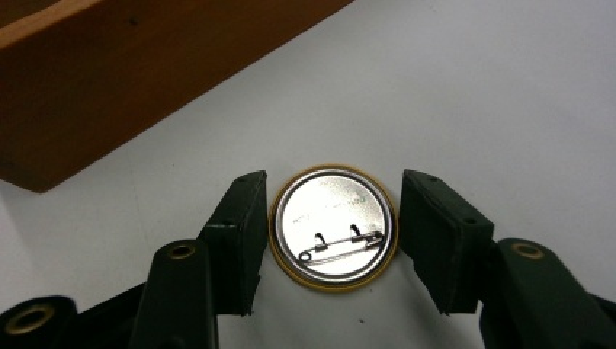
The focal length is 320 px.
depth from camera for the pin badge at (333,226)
Close to 9.3 cm.

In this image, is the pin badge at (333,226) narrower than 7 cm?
Yep.

